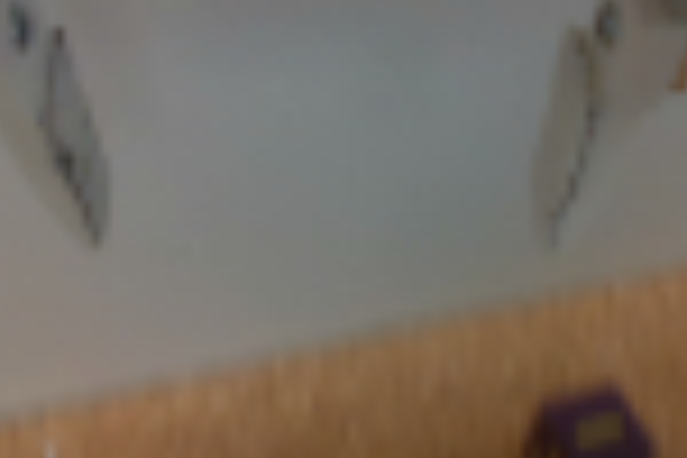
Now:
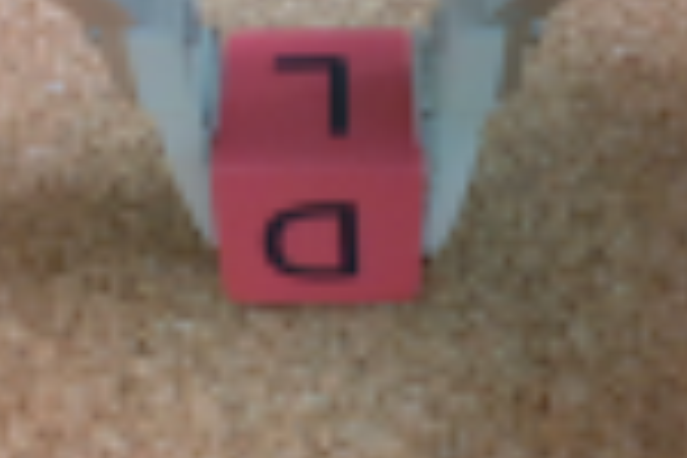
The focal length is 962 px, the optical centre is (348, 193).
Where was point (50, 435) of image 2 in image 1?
out of view
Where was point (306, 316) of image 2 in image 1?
out of view
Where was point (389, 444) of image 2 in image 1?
out of view
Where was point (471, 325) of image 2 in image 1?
out of view
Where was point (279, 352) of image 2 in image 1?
out of view
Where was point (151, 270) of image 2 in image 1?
out of view
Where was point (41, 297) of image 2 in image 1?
out of view
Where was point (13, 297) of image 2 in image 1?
out of view
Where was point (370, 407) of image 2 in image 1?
out of view
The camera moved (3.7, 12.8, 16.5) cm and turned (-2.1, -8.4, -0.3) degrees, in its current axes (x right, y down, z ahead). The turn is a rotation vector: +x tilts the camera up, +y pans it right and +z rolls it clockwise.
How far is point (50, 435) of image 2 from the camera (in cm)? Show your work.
In image 1: out of view, so can't triangulate
Depth ≈ 15.7 cm
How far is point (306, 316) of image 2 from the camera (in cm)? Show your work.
In image 1: out of view, so can't triangulate
Depth ≈ 17.3 cm
